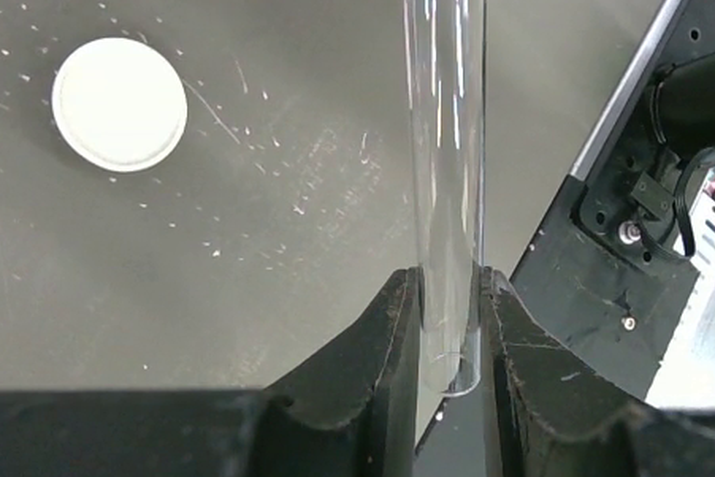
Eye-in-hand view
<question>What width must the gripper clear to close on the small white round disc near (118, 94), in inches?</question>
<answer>About 2.0 in</answer>
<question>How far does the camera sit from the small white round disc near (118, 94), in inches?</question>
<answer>About 9.7 in</answer>
